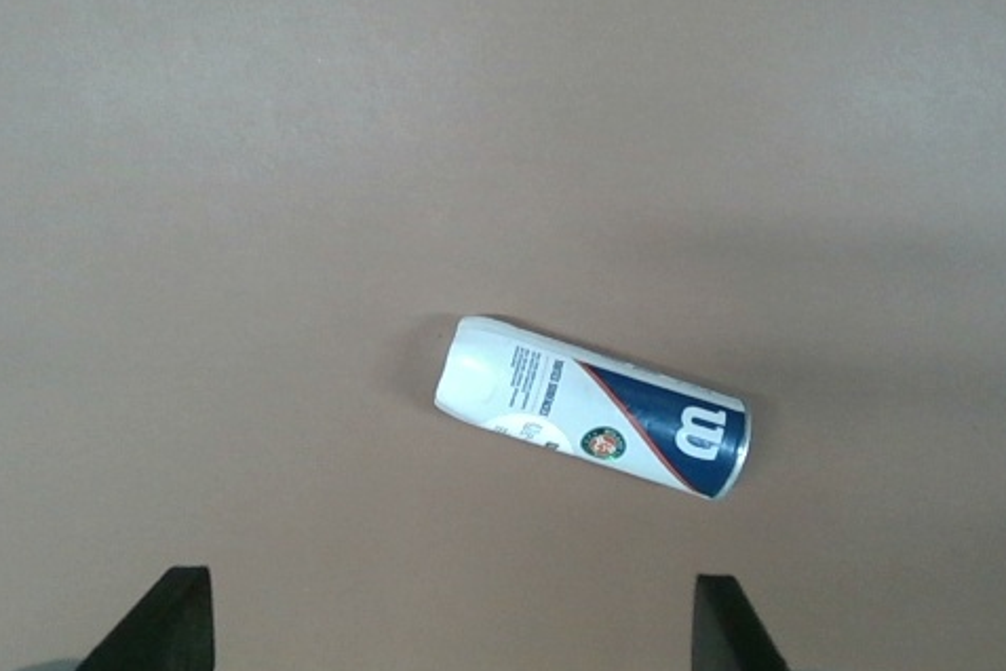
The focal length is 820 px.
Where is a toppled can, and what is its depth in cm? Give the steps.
Location: (593, 408)
Endpoints: (445, 358), (747, 457)
Span in pixels = √((747 - 445)² + (457 - 358)²) = 318 px
Actual span ≈ 21.4 cm
Depth = focal length × actual span / span in pixels = 820 × 21.4 / 318 = 55.2 cm
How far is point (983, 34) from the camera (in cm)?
56.3
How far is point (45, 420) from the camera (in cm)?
62.4
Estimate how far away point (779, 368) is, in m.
0.611
